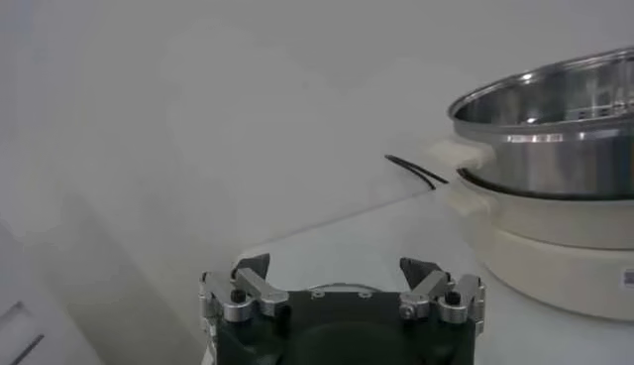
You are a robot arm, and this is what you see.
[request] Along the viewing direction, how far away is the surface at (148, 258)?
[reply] The camera is 26.7 in from the surface at (148, 258).
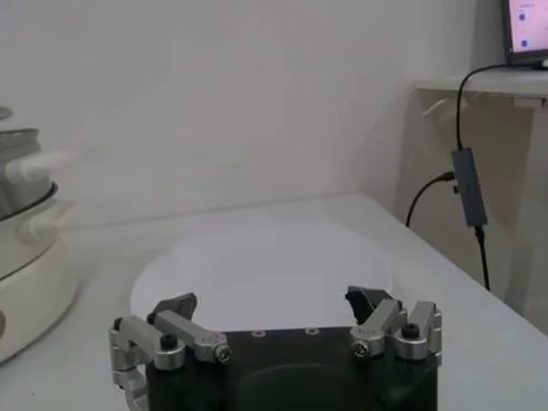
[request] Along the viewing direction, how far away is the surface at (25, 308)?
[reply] The camera is 15.0 in from the surface at (25, 308).
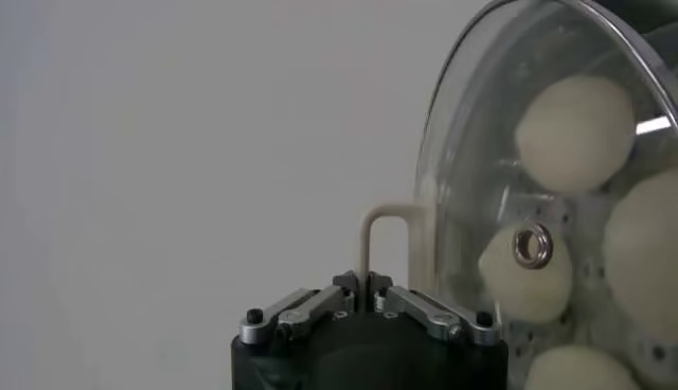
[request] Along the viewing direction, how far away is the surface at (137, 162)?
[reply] The camera is 20.6 in from the surface at (137, 162).
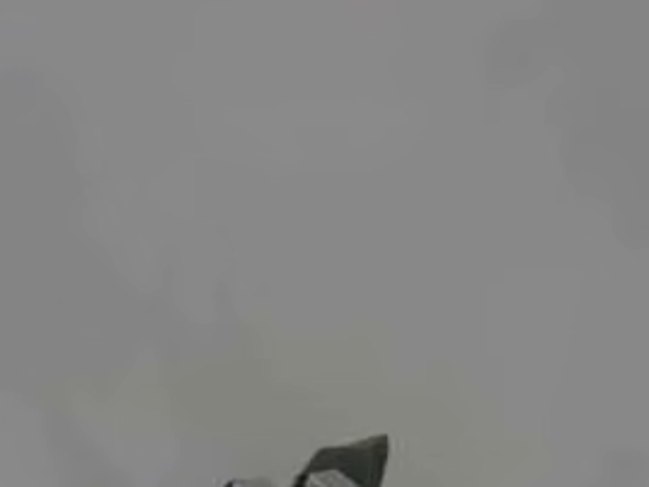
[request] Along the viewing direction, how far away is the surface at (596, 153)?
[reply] The camera is 24.2 in from the surface at (596, 153).
